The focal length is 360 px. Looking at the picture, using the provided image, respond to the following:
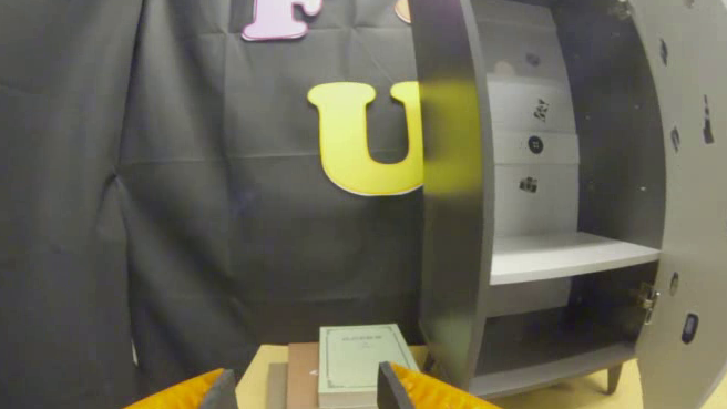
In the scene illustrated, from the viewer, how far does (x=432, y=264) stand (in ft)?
2.166

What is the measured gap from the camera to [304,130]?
33.00 inches

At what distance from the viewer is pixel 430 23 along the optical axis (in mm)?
547

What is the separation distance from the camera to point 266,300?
0.848m

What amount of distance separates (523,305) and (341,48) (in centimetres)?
85.0

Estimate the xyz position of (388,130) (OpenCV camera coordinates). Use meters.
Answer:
(0.065, -0.207, 0.857)

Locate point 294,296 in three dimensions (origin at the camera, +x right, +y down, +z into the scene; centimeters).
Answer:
(-16.9, 26.4, 85.1)

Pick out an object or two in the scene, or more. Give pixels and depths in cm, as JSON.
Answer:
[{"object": "pale matt shelf", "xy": [559, 256], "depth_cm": 49.8}, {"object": "cabinet", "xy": [448, 159], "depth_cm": 55.1}, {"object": "stacked books", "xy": [326, 380], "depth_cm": 51.1}]

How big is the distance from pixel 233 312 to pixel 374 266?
0.397m

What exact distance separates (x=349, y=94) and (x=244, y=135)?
28.7cm

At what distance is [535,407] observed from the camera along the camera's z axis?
20.52 inches

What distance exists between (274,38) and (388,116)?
0.394 meters

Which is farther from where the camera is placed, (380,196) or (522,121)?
(380,196)

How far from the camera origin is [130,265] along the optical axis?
0.758m

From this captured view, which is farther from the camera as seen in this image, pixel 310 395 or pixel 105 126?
pixel 105 126

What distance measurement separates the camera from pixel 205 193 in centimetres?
80.4

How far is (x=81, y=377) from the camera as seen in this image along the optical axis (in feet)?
1.679

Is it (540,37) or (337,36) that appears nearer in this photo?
(540,37)
